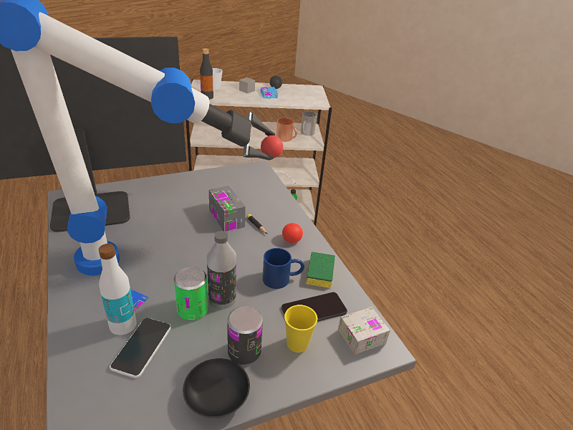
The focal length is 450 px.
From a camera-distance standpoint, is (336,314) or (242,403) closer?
(242,403)

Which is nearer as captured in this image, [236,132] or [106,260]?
[106,260]

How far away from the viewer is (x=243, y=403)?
86.6 cm

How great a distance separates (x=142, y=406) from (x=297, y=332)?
0.340 metres

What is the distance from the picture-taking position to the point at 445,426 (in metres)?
1.871

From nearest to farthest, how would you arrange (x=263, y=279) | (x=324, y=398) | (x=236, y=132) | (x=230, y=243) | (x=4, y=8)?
(x=4, y=8)
(x=324, y=398)
(x=236, y=132)
(x=263, y=279)
(x=230, y=243)

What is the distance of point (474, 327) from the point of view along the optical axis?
2.327 m

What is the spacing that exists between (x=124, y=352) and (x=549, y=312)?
2.342 meters

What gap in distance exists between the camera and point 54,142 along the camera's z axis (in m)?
0.947

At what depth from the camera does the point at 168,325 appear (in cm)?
103.1

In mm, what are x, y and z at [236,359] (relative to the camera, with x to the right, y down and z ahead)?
(-107, 310, 958)

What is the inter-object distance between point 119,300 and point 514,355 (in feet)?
6.569

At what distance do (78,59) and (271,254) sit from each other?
2.066ft

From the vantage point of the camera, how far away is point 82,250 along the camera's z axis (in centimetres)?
114.3

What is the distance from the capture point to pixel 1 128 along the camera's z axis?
114.9cm

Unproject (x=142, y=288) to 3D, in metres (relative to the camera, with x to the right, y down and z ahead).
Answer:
(-0.365, 0.186, 1.129)

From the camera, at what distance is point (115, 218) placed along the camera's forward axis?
1338 millimetres
